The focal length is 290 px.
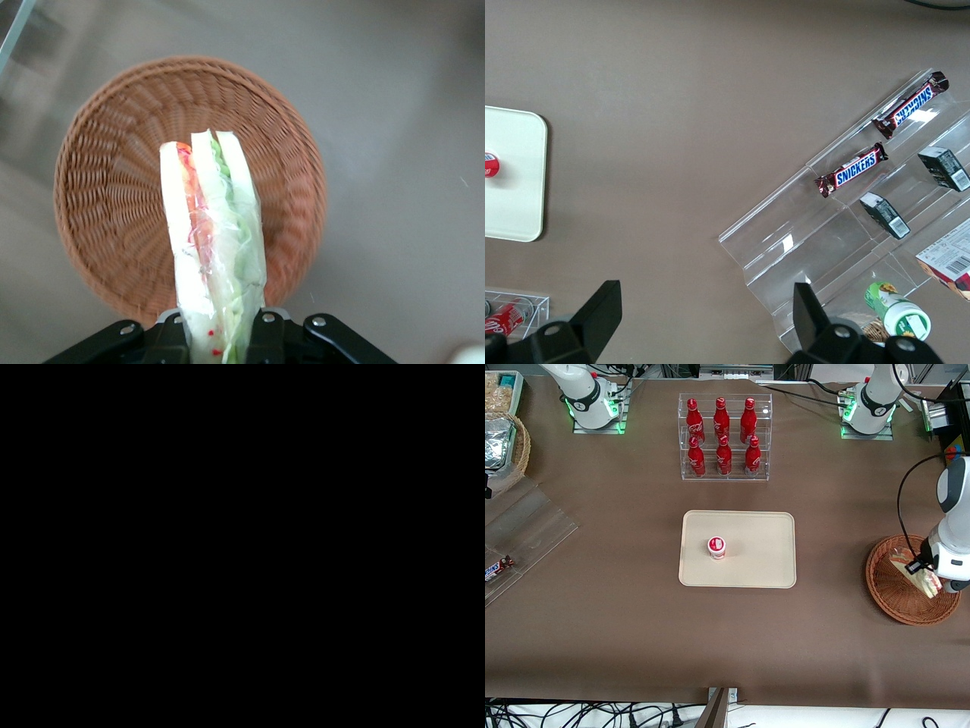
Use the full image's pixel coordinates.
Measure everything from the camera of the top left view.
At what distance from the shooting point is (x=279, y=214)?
338mm

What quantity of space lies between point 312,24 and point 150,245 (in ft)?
1.072

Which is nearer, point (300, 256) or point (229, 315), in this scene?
point (229, 315)

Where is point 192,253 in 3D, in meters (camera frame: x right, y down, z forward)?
(-0.023, 0.028, 0.126)

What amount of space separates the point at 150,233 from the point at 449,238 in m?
0.355

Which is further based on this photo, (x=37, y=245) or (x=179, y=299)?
(x=37, y=245)

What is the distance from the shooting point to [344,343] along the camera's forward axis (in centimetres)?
9.7

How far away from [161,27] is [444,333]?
0.500 m

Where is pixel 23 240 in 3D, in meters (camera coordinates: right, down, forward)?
(-0.291, 0.070, 0.383)

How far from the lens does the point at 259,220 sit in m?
0.145

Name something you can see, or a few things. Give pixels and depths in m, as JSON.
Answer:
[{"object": "sandwich", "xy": [210, 242], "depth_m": 0.126}, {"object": "round brown wicker basket", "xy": [106, 191], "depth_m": 0.364}]

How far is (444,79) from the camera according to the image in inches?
13.09

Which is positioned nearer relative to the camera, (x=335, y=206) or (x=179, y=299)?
(x=179, y=299)

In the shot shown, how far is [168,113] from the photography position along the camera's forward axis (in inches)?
13.72

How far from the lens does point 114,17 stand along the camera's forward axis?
36.1 cm

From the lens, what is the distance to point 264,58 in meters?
0.348

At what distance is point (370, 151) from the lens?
34.2 cm

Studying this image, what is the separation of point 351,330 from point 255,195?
0.246 ft
